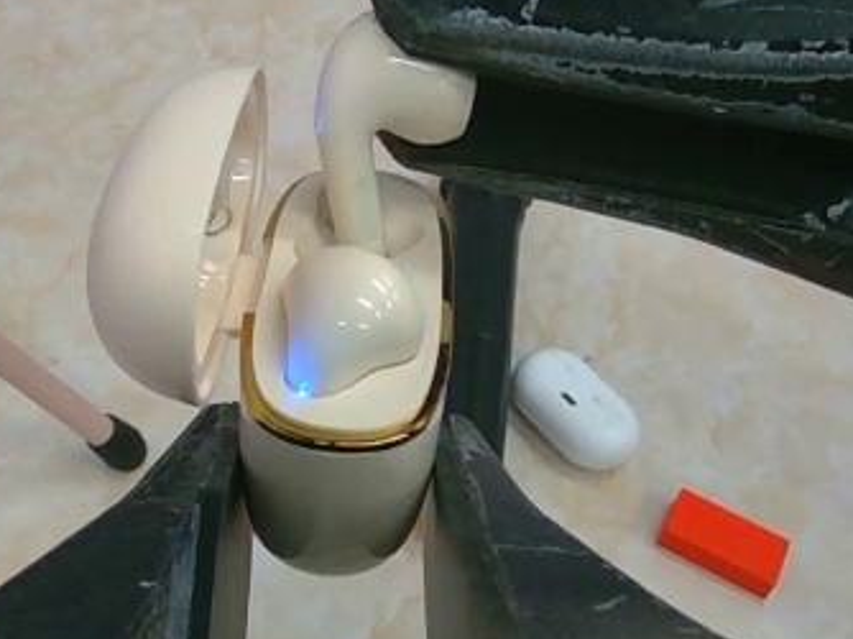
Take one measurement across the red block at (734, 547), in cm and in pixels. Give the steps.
True size: about 5.2 cm
Opposite edges: (668, 514), (782, 571)
Apparent size = sqrt((782 - 668)^2 + (571 - 514)^2) = 127 px
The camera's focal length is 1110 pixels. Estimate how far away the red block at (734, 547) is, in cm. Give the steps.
Depth = focal length * true size / apparent size = 1110 * 5.2 / 127 = 45.4 cm
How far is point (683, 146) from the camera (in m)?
0.131
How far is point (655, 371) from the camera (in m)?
0.549
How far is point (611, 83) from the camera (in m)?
0.119
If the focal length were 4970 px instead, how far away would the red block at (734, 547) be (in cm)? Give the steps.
Depth = focal length * true size / apparent size = 4970 * 5.2 / 127 = 203.5 cm
